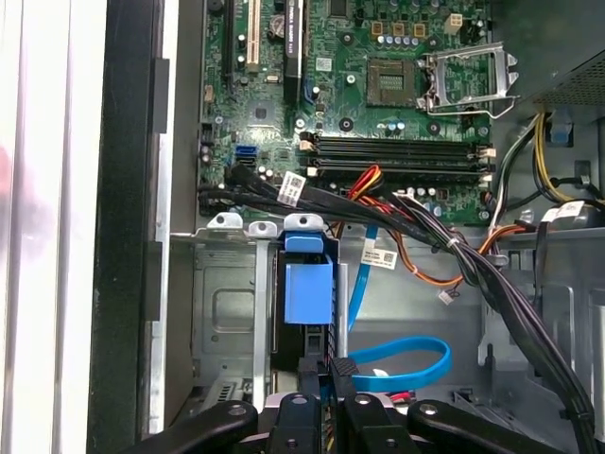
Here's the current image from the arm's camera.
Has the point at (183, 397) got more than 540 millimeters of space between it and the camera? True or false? false
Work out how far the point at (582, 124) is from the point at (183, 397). 409 millimeters
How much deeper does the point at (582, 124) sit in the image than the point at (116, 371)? 193 millimeters
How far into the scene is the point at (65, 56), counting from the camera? 322 millimeters
